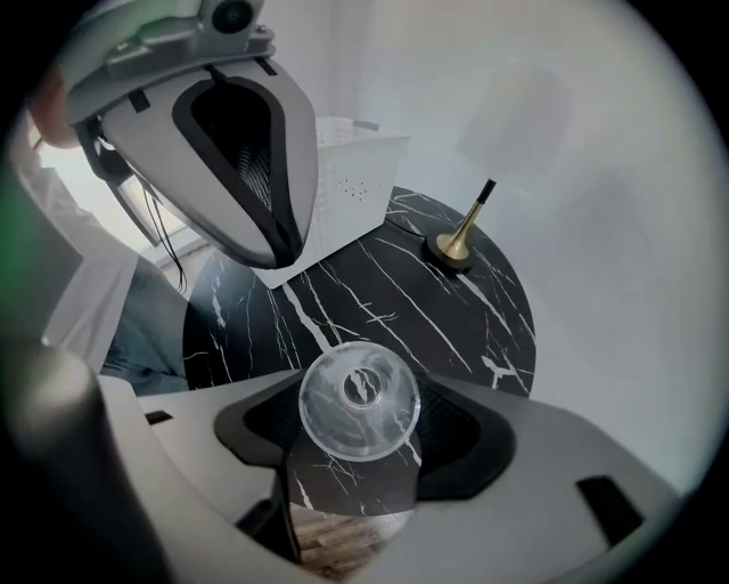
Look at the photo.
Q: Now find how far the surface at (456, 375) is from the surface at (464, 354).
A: 0.043 m
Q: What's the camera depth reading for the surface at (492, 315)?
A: 0.317 m
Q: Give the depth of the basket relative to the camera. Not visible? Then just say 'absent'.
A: 0.233 m
